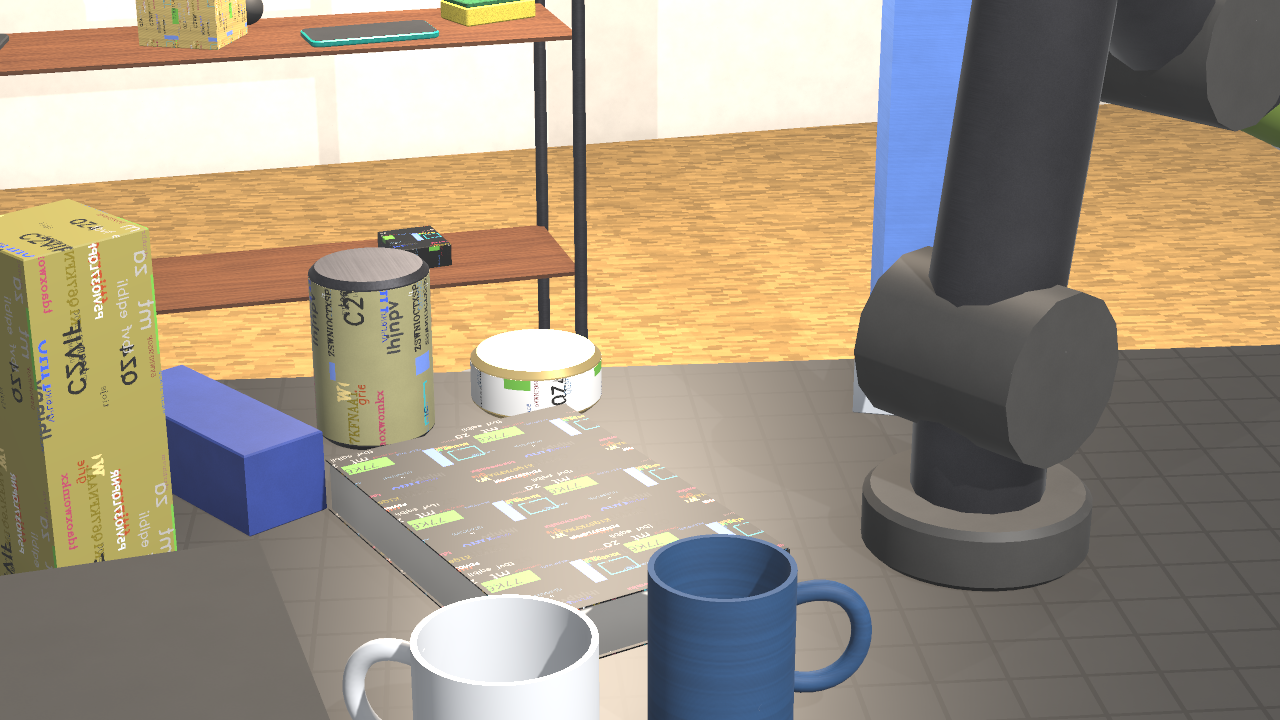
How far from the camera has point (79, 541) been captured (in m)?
1.075

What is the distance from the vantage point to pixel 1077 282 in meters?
3.629

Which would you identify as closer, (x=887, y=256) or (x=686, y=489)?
(x=686, y=489)

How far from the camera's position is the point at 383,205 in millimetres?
4045

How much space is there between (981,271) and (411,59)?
3291 millimetres

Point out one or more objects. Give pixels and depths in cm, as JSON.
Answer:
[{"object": "can", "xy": [535, 372], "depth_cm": 133.8}, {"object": "mug", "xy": [738, 635], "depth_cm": 95.5}]

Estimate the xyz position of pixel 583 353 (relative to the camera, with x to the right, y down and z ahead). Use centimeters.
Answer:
(-3.6, -0.4, 136.7)

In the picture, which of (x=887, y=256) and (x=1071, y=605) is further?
(x=887, y=256)

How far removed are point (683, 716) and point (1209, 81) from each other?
0.498 m

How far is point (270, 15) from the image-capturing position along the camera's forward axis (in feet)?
13.689

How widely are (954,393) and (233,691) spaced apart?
436mm

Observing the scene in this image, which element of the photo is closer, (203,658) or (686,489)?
(203,658)

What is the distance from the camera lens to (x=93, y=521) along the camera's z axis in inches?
42.44

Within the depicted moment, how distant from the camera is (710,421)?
1352 millimetres

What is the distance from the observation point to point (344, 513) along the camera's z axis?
47.76 inches

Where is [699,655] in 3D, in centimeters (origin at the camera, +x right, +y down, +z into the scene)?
(2.7, 13.4, 96.0)

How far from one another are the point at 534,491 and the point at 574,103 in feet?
4.950

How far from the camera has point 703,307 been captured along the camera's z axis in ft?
11.518
